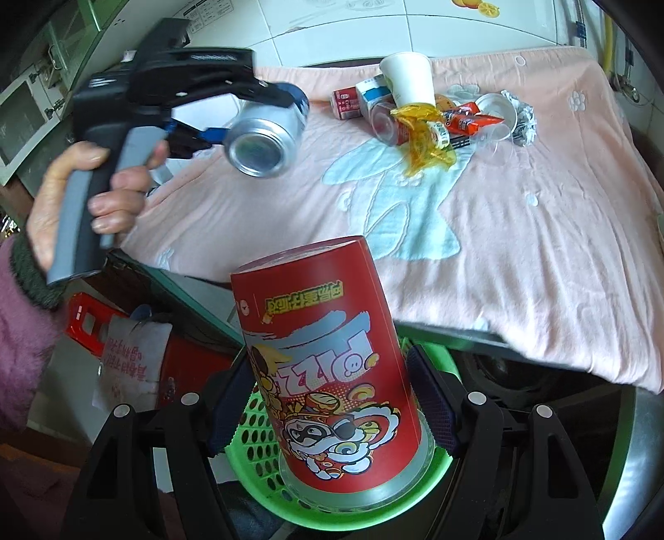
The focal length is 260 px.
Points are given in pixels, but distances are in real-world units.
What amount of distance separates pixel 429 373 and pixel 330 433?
4.5 centimetres

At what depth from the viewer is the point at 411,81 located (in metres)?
0.240

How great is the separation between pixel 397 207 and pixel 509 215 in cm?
13.7

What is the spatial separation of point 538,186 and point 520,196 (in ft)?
0.167

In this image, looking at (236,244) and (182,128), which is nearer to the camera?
(182,128)

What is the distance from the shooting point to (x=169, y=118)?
0.135 m

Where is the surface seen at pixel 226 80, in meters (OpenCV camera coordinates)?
(-0.075, -0.145, 0.129)

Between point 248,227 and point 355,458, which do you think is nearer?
point 355,458

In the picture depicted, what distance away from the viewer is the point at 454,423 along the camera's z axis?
0.218ft

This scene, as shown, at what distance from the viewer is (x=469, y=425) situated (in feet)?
0.208

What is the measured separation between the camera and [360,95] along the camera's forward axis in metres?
0.315

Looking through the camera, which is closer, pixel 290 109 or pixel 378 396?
pixel 378 396

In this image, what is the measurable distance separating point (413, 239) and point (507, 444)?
0.215m

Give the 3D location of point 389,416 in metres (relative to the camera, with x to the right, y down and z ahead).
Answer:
(0.023, 0.054, 0.091)

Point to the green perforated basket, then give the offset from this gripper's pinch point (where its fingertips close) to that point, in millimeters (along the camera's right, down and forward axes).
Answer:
(257, 420), offset (-102, 152, 175)

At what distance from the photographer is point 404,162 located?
32.3 centimetres

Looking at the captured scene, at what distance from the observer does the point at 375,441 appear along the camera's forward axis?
0.089 meters

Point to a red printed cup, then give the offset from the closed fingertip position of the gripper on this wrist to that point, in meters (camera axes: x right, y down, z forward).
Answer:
(332, 366), offset (-0.001, -0.008, -0.044)

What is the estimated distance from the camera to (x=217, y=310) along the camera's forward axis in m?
0.661
